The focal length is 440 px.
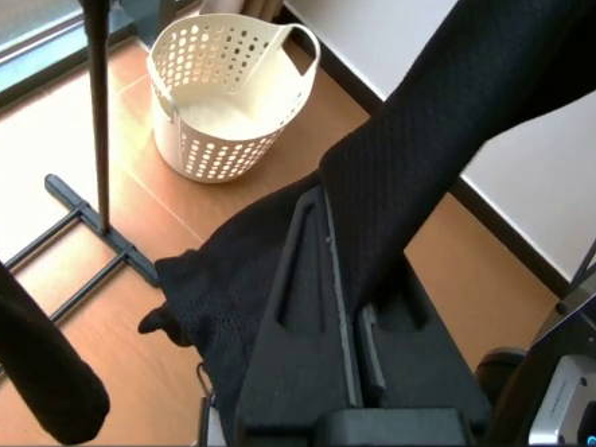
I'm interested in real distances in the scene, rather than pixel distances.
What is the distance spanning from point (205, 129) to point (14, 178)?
0.55m

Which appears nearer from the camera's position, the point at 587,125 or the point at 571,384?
the point at 571,384

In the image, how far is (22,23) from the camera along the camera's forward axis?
1160 mm

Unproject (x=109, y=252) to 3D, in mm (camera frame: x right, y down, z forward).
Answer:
(-502, 77, 1169)

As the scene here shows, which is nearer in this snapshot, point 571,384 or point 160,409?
point 571,384

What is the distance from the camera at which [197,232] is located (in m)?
1.28

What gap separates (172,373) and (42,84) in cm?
91.1

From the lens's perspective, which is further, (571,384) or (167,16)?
(167,16)

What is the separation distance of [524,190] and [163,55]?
1299 millimetres

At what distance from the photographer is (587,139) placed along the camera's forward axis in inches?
52.61

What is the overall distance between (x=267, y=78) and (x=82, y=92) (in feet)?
1.83

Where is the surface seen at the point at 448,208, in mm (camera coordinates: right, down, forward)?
(590, -61, 1704)

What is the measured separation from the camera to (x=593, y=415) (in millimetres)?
389

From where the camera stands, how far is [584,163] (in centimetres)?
139.1

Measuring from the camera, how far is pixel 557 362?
0.41 metres

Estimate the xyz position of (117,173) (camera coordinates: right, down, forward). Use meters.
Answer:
(-0.523, -0.147, 1.270)

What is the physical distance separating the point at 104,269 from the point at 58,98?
0.55m

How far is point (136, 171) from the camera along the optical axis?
1294 millimetres

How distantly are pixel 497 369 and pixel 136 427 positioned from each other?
2.774 ft

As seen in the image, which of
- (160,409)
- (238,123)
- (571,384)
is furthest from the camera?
(238,123)

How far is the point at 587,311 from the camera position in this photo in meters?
0.45

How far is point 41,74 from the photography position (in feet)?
4.05

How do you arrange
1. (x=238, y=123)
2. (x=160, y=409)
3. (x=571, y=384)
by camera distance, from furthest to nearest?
(x=238, y=123) > (x=160, y=409) > (x=571, y=384)
